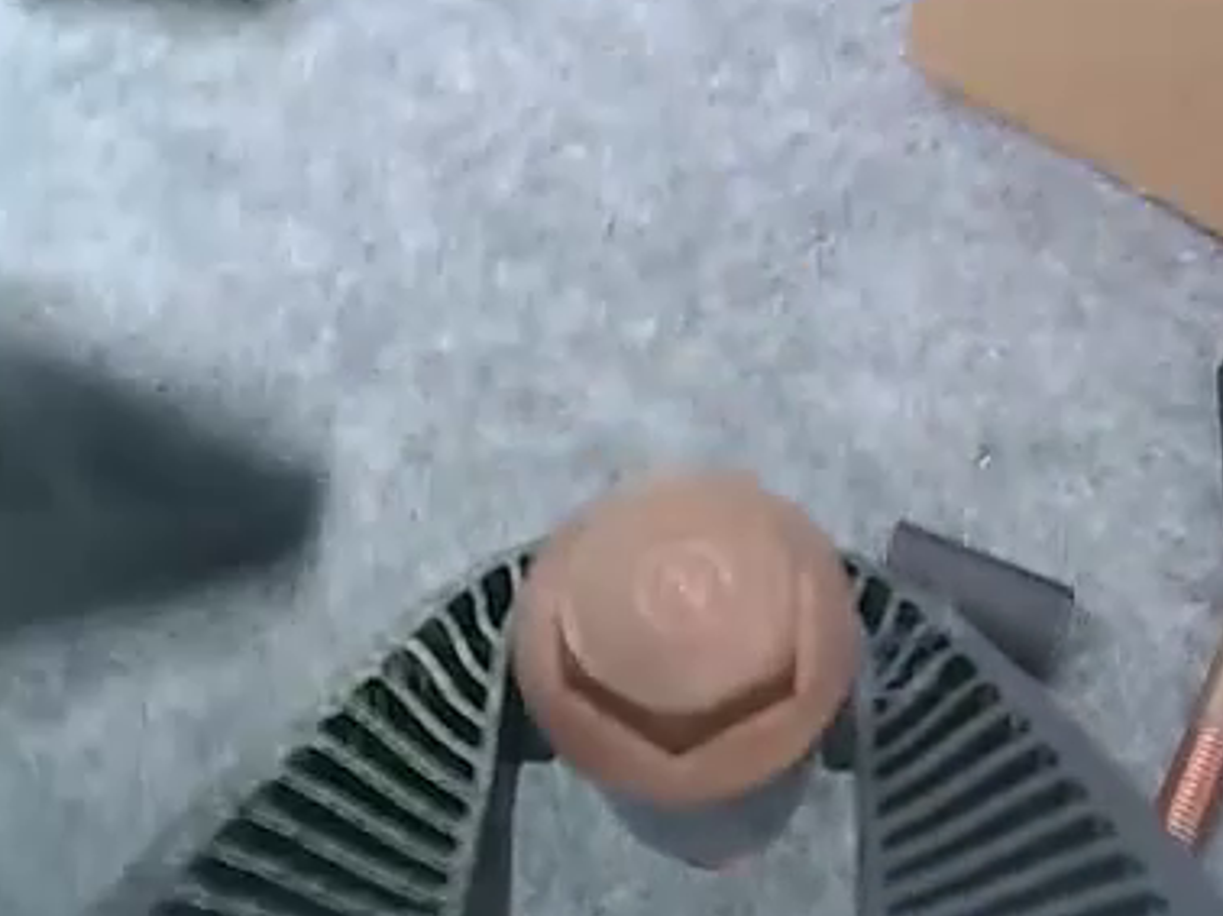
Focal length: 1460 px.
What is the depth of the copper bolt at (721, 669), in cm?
10.8
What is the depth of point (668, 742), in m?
0.103
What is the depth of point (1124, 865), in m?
0.091
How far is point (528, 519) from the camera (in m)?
0.274
